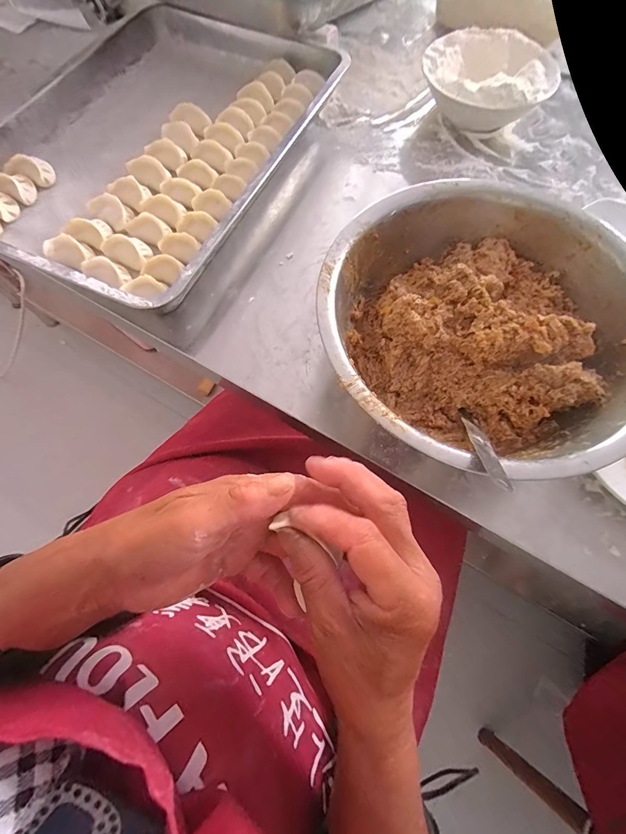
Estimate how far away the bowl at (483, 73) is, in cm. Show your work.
Edge pixels: (423, 75), (560, 75)
True size ≈ 18.2 cm
Size in the image = 560 - 423 = 137 px
Focal length ≈ 360 px
Distance = focal length × true size / size in the image = 360 × 18.2 / 137 = 47.8 cm
